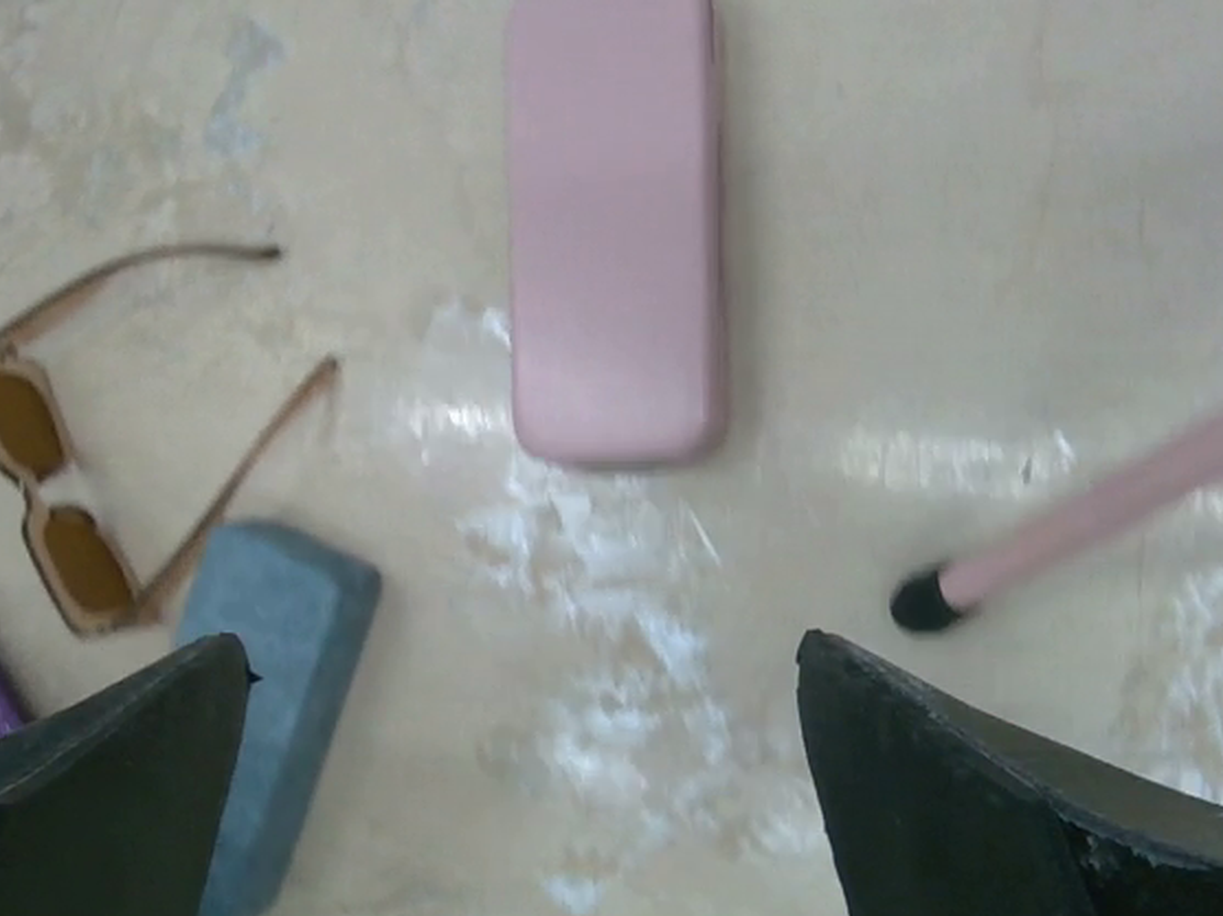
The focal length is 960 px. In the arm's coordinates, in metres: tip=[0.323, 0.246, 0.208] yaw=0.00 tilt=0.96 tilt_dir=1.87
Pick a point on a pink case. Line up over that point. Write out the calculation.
Pink case: pixel (615, 165)
Where the gripper would land: (744, 663)
Offset right in the image ≈ -0.032 m
Offset up in the image ≈ 0.166 m
Image right, in the arm's axes = (cos(yaw), sin(yaw)) = (cos(0.00), sin(0.00)) = (1.000, 0.000)
Image up, in the arm's axes = (-sin(yaw), cos(yaw)) = (0.000, 1.000)
Move = offset right × image right + offset up × image up = -0.032 × (1.000, 0.000) + 0.166 × (0.000, 1.000) = (-0.032, 0.166) m
Target = tip + move = (0.323, 0.246) + (-0.032, 0.166) = (0.291, 0.412) m
Distance to move = √((-0.032)² + 0.166²) = 0.169 m
Lined up before moving (within 0.02 m)? 0.169 ≥ 0.02, so no
